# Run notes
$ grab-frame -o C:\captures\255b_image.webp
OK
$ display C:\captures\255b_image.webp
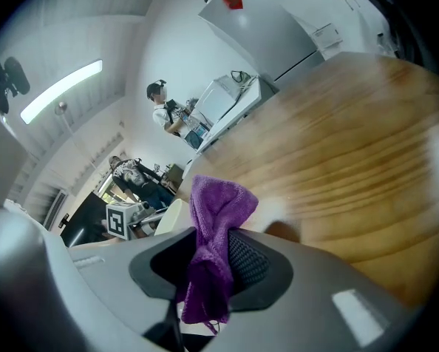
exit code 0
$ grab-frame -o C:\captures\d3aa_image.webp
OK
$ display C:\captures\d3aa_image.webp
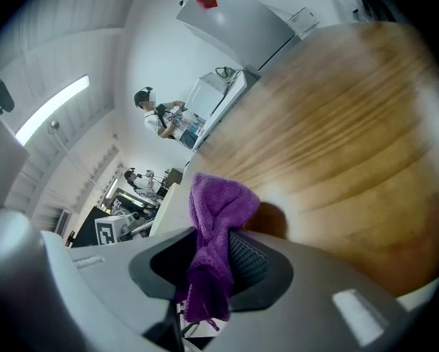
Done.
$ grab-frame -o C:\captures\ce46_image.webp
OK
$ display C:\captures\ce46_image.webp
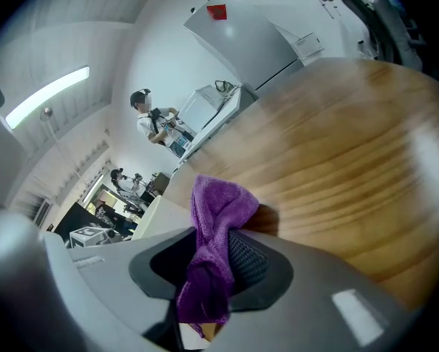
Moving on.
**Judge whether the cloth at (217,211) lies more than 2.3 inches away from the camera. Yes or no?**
Yes.

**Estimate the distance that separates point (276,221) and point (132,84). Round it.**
111 inches.

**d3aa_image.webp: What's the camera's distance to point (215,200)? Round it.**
4 inches.

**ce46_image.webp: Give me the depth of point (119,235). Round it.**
7 inches.

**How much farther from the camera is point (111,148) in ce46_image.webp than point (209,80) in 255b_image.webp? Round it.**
68 inches.

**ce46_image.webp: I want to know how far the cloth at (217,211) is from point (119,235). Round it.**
10 inches.

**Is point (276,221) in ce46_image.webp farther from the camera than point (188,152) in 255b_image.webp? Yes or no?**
No.

